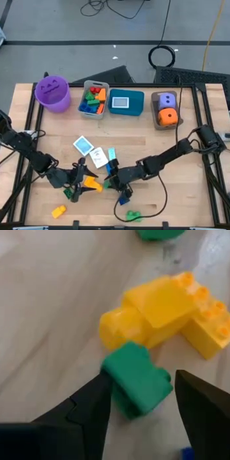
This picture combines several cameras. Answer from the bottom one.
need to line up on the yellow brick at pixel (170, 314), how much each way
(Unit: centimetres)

right by 1.8, up by 2.6

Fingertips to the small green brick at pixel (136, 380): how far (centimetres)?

1.3

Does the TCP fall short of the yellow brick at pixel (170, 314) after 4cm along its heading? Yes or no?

No.

